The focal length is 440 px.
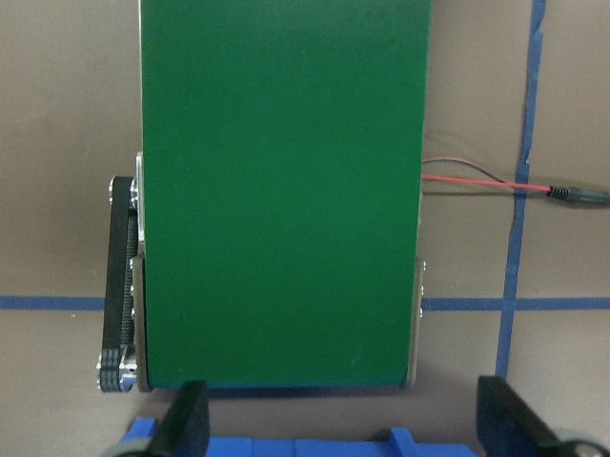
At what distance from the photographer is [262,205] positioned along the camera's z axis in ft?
0.78

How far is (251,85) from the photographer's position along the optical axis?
8.99 inches

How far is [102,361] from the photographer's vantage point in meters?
0.25

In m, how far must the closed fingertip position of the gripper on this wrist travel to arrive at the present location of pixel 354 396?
0.19

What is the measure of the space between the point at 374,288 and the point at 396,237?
0.03m

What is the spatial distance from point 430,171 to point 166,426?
25.1 centimetres

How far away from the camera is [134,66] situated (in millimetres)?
291

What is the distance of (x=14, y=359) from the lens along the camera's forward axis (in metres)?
0.32

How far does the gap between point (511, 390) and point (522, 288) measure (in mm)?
224

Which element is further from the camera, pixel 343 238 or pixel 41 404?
pixel 41 404

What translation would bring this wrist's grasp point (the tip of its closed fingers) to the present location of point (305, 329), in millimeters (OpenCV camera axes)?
(-13, 0, 92)

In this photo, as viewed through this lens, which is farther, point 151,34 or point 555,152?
point 555,152

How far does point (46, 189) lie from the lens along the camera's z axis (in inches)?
11.76

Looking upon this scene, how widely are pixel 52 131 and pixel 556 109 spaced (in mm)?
346

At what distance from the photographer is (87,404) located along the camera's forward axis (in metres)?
0.32

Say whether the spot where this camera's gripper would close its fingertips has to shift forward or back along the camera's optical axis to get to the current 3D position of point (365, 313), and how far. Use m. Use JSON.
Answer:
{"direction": "forward", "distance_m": 0.092}

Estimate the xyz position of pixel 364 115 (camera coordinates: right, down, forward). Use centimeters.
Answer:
(3.0, -6.0, 23.4)

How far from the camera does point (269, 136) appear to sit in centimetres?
23.3

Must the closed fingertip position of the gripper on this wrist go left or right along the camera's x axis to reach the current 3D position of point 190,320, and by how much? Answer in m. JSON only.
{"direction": "left", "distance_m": 0.077}

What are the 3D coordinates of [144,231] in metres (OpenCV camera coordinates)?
(-0.087, 0.002, 0.236)

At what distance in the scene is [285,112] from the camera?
0.23 m

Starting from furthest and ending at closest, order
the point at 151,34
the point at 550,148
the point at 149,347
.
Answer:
1. the point at 550,148
2. the point at 149,347
3. the point at 151,34

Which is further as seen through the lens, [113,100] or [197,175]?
[113,100]

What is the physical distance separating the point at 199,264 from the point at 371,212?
98 mm

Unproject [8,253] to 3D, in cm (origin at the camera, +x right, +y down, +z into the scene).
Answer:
(-20.6, 1.7, 30.4)

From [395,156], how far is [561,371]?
0.787 feet

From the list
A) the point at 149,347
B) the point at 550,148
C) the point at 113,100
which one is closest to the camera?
the point at 149,347
